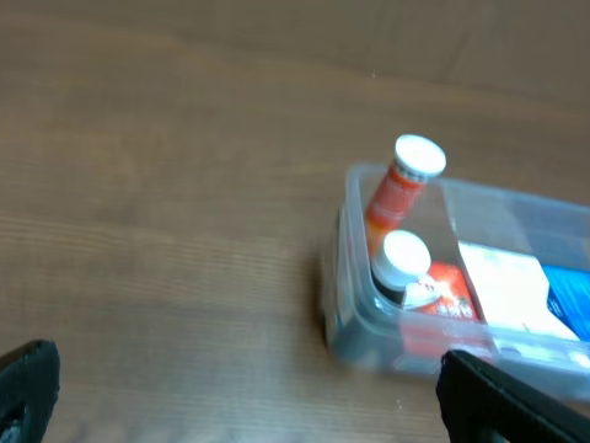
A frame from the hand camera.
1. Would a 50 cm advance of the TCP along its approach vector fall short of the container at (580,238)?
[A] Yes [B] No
B
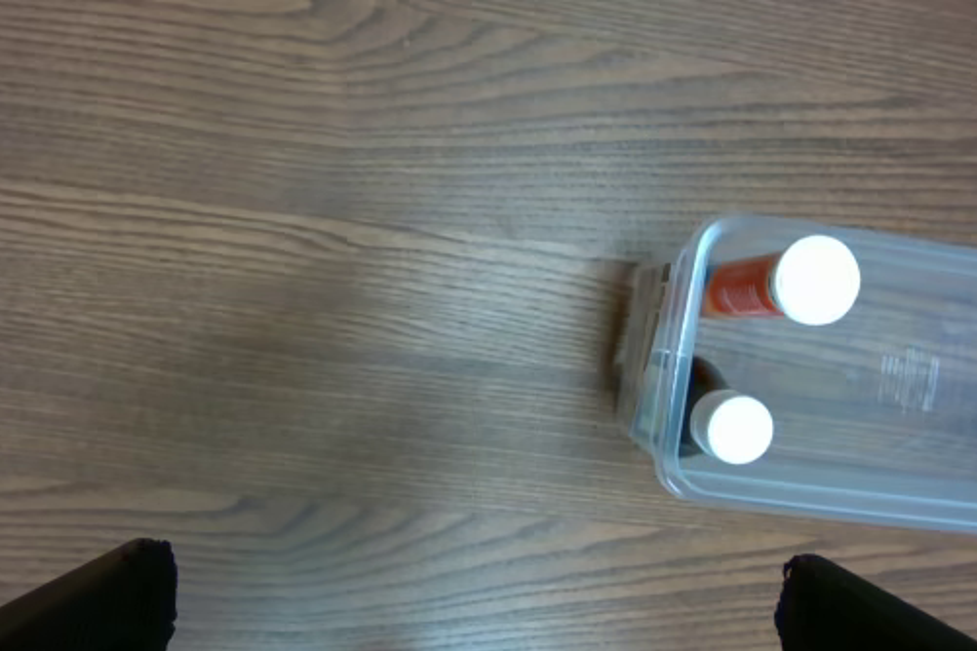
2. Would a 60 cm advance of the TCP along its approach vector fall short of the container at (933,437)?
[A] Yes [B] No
B
